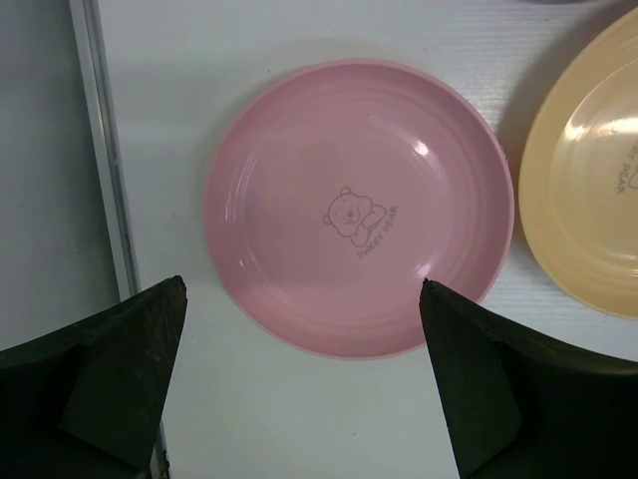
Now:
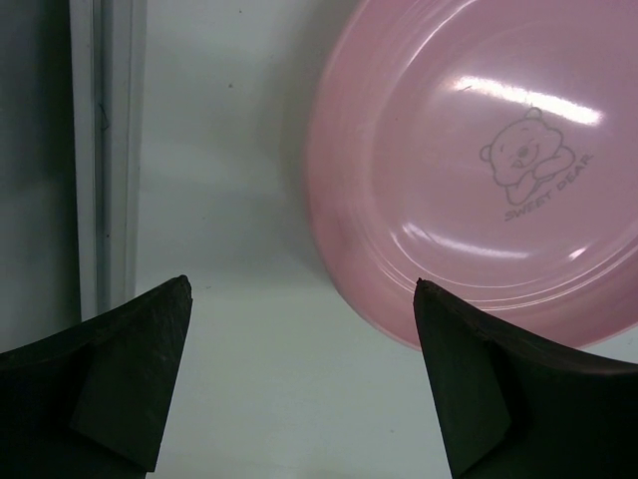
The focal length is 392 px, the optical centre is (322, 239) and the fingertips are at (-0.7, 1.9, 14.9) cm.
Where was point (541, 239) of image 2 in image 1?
[389, 266]
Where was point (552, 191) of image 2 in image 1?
[381, 233]
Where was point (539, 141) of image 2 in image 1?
[357, 205]
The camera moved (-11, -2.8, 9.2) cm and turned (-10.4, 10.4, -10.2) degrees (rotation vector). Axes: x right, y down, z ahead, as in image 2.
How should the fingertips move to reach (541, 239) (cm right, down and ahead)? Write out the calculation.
Match in image 1: (389, 266)
Lens distortion: small
Corrected for the turn = (389, 266) rotated by (10.4, -10.4, 10.2) degrees = (318, 200)
Shift in x = 318 − 541 = -223 px
Pixels from centre = 318 − 322 = -4 px
Depth = (focal length × move right − pixels from centre × move ahead) / shift = (392 × (-11) − (-4) × 9.2) / (-223) = (-4312 − (-36.8)) / (-223) = -4275.2 / (-223) = 19.2 cm
Right of the camera = (x − centre x) × depth / focal length = (541 − 322) × 19.2 / 392 = 10.7 cm
Down from the camera = (y − centre y) × depth / focal length = (239 − 239) × 19.2 / 392 = 0.0 cm
Offset = (right, down, depth) − fingertips = (10.7, 0.0, 19.2) − (-0.7, 1.9, 14.9) = (11.4, -1.9, 4.3) cm
Would the fingertips close on that exact spot? no
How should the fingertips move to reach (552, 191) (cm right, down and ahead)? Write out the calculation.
Match in image 1: (381, 233)
Lens distortion: small
Corrected for the turn = (381, 233) rotated by (10.4, -10.4, 10.2) degrees = (317, 166)
Shift in x = 317 − 552 = -235 px
Pixels from centre = 317 − 322 = -5 px
Depth = (focal length × move right − pixels from centre × move ahead) / shift = (392 × (-11) − (-5) × 9.2) / (-235) = (-4312 − (-46)) / (-235) = -4266 / (-235) = 18.2 cm
Right of the camera = (x − centre x) × depth / focal length = (552 − 322) × 18.2 / 392 = 10.7 cm
Down from the camera = (y − centre y) × depth / focal length = (191 − 239) × 18.2 / 392 = -2.2 cm
Offset = (right, down, depth) − fingertips = (10.7, -2.2, 18.2) − (-0.7, 1.9, 14.9) = (11.4, -4.1, 3.3) cm
Would the fingertips close on that exact spot? no
